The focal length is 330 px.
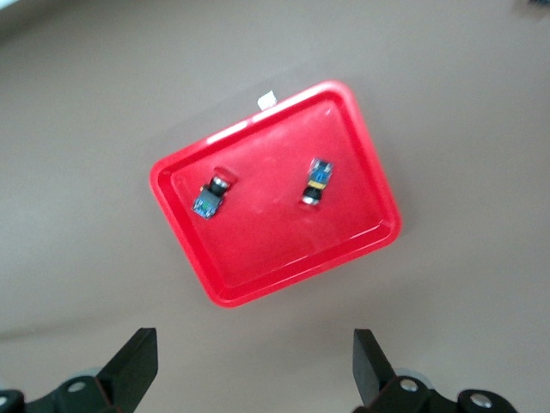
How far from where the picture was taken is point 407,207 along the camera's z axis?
533 mm

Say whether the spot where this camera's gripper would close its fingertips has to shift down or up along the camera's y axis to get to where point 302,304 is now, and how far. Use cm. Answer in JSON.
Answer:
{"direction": "down", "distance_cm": 10.0}

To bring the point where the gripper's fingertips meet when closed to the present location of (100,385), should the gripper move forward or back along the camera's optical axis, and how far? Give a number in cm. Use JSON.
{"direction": "back", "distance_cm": 5.8}

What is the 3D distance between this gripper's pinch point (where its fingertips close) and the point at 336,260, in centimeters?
37.9

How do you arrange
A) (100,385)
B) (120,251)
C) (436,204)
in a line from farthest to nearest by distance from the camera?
1. (120,251)
2. (436,204)
3. (100,385)

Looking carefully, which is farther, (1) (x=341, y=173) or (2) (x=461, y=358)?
(2) (x=461, y=358)

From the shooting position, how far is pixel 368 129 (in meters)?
0.511

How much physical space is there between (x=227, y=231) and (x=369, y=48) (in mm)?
356

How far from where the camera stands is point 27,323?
0.605 m

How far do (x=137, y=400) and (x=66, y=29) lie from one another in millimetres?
572

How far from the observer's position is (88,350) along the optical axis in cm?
61.2

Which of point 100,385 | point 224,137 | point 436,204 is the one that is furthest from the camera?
point 436,204

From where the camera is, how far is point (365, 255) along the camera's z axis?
55.2cm

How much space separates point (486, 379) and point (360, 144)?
481mm

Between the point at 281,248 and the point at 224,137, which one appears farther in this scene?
the point at 281,248

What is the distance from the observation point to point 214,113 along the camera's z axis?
20.30 inches

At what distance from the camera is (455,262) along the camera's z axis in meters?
0.548

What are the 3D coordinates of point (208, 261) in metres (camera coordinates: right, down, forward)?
(-0.115, 0.085, 0.555)

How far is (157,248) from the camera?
56.5cm

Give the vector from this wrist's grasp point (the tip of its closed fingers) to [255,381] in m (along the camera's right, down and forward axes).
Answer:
(-0.030, 0.253, 0.446)

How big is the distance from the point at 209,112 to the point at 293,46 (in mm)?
160

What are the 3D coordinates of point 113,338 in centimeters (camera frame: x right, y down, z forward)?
(-30.1, 23.4, 60.4)

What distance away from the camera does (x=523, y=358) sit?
0.579 metres

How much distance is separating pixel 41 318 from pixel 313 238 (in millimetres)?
514

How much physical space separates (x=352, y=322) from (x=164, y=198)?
378 mm

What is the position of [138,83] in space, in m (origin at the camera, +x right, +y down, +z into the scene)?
(-0.214, -0.196, 0.511)

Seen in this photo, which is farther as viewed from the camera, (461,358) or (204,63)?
(461,358)
